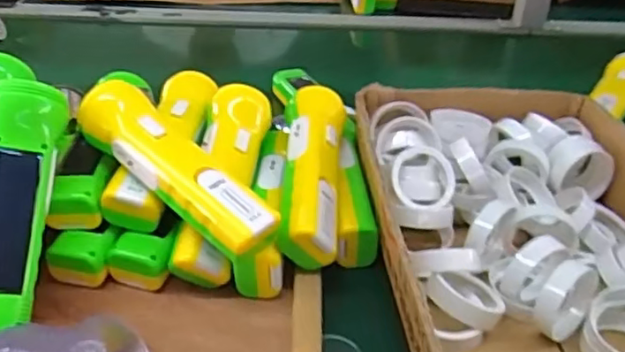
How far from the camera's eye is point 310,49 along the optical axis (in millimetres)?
995

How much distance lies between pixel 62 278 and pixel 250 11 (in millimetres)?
632

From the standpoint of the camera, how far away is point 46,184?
40.8 cm

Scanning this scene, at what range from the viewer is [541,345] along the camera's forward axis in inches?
16.22

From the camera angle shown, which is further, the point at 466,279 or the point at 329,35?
the point at 329,35

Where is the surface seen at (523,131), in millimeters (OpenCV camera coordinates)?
(184, -39, 535)

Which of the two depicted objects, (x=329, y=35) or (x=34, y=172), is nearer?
(x=34, y=172)

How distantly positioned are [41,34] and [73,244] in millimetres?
645

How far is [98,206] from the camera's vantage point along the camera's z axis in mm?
427

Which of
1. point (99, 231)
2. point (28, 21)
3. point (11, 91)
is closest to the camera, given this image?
point (11, 91)

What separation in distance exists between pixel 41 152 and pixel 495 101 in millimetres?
389

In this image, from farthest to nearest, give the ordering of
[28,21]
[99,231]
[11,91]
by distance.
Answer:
[28,21]
[99,231]
[11,91]

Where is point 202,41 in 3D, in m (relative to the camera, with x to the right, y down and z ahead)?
(-0.174, -0.214, 0.975)

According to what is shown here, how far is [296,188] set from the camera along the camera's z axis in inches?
17.39

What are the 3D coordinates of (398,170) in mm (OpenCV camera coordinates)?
(67, -4, 478)

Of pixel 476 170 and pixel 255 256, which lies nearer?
pixel 255 256

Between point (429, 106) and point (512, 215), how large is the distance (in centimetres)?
14.7

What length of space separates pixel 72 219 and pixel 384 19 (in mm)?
667

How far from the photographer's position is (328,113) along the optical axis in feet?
1.66

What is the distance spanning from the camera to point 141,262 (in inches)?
16.88

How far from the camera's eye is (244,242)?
38.8 centimetres

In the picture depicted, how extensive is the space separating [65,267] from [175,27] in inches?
23.52

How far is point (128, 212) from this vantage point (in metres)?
0.43
